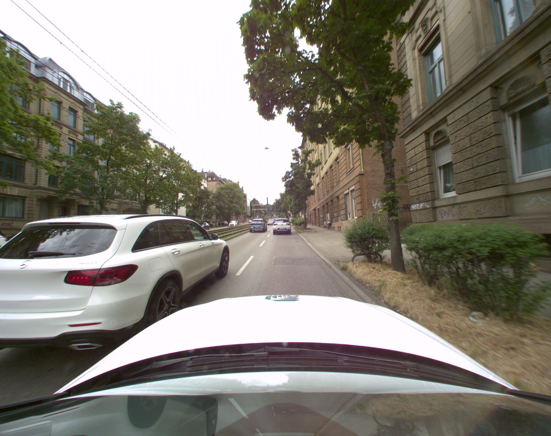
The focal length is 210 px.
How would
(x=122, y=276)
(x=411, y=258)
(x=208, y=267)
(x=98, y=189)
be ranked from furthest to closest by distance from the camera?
(x=98, y=189), (x=208, y=267), (x=411, y=258), (x=122, y=276)

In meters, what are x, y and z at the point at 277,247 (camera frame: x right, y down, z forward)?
(-0.09, 1.63, 11.30)

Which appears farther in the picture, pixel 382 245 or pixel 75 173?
pixel 75 173

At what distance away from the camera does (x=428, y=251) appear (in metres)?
2.84

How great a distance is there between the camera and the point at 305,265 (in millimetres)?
6598

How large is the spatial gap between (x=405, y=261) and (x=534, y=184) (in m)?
3.28

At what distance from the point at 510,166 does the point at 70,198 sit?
32.8 m

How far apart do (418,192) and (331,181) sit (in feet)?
45.5

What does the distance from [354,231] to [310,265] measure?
77.4 inches

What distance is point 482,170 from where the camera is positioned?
5312 millimetres

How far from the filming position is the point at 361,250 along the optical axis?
5.62 metres

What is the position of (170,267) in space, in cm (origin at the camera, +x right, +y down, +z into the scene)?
(-158, 72, 299)

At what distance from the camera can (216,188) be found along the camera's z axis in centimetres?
7749

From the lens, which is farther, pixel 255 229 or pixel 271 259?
pixel 255 229

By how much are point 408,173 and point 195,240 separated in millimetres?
8420

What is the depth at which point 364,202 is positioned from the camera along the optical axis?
41.2 feet

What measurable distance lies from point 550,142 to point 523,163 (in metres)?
0.90

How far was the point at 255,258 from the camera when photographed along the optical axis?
8.13 m

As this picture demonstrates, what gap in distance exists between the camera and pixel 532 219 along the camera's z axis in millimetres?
4260

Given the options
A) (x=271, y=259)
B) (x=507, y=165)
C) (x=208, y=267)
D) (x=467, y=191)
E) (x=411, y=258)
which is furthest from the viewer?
(x=271, y=259)

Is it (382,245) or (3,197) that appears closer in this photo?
(382,245)

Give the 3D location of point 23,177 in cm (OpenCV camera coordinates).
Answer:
(-2463, -377, 1986)

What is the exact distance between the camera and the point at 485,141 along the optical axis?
5228 mm
